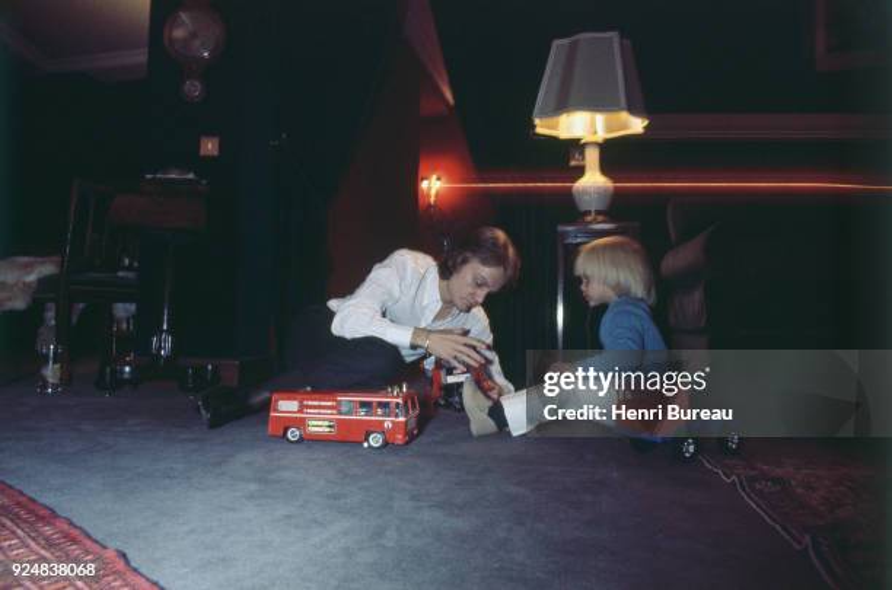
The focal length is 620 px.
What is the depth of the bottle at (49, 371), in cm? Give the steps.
Opposite edges: (51, 342), (50, 394)
True size ≈ 21.6 cm
Size in the image = √((51 - 50)² + (394 - 342)²) = 52 px
Depth = focal length · true size / size in the image = 620 · 21.6 / 52 = 257.5 cm
